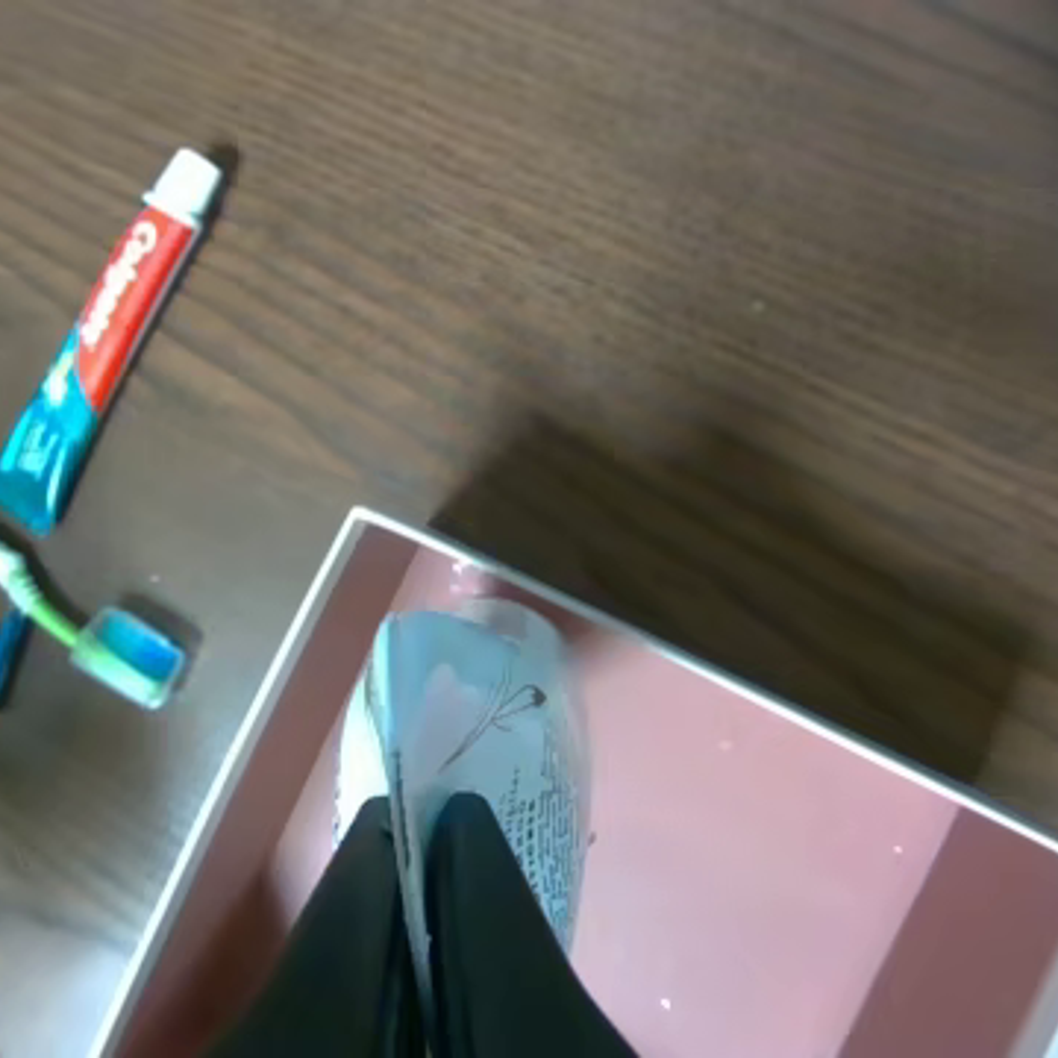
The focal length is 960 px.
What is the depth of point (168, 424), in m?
0.348
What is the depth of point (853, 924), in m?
0.291
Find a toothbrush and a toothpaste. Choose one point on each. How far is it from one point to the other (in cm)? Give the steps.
Toothbrush: pixel (116, 627), depth: about 33.5 cm
Toothpaste: pixel (30, 480), depth: about 34.7 cm
Gap in the image plane: about 6.3 cm
Depth gap = 34.7 - 33.5 = 1.2 cm
Distance = sqrt(gap in the image plane^2 + depth gap^2) = sqrt(6.3^2 + 1.2^2) = 6.4 cm
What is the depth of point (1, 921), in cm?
34.7
